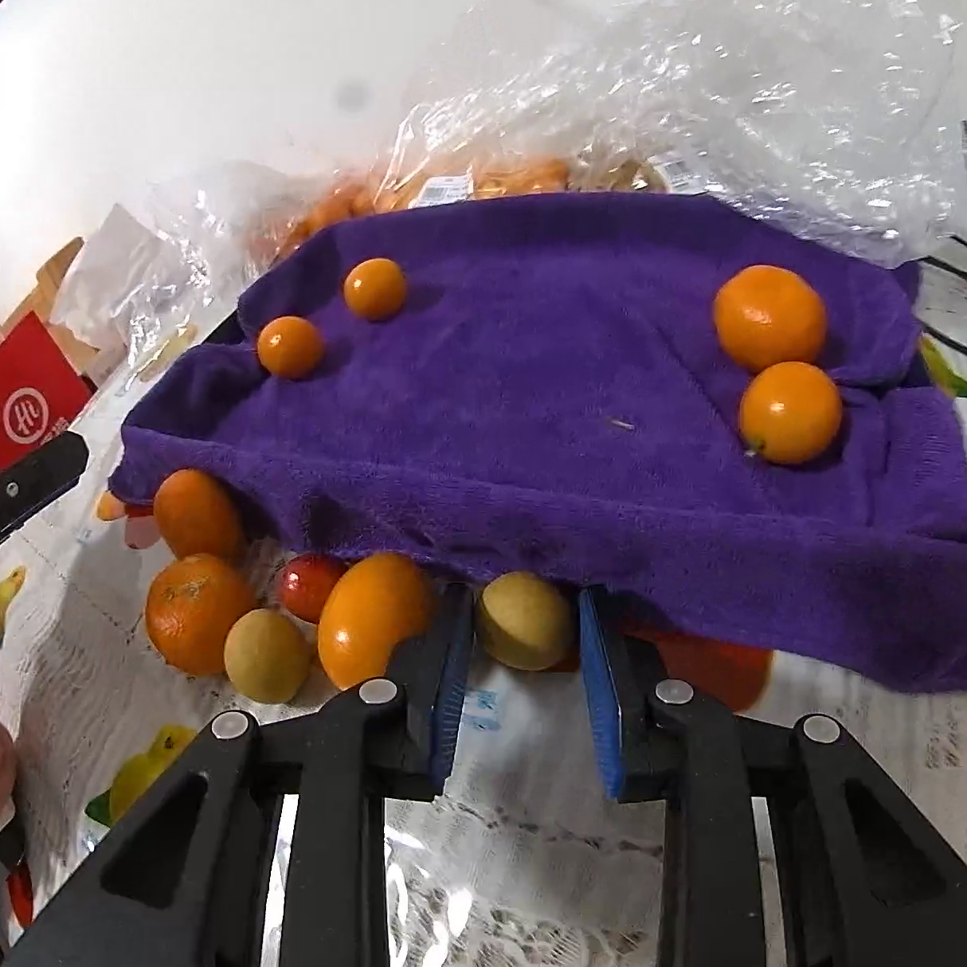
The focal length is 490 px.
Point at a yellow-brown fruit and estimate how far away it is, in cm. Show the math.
Position in the image: (525, 621)
Edges: (526, 573), (526, 671)
Apparent size = 671 - 573 = 98 px
Actual size: about 2.4 cm
Distance from the camera = focal length * actual size / apparent size = 490 * 2.4 / 98 = 12.0 cm
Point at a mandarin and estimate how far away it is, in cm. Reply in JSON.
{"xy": [769, 316], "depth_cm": 14.7}
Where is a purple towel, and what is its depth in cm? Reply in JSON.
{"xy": [557, 410], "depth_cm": 17.6}
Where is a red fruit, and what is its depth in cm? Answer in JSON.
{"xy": [310, 581], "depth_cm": 13.0}
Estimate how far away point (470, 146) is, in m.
0.32
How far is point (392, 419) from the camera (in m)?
0.19
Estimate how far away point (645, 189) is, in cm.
25.1
